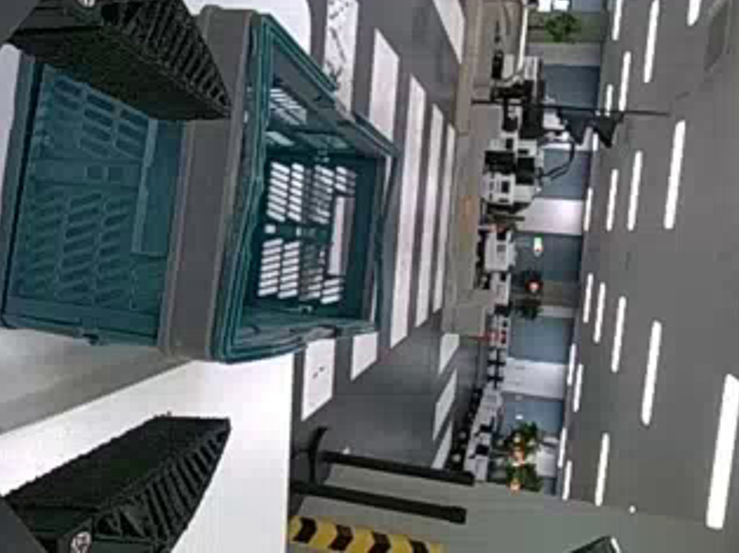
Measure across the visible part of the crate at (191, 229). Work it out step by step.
Actual span ≈ 32.0 cm
Edge pixels: (10, 160), (382, 205)
Span in pixels = √((382 - 10)² + (205 - 160)²) = 375 px
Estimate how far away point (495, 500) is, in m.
2.920
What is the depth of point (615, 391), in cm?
812.8
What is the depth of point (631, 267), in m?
8.023
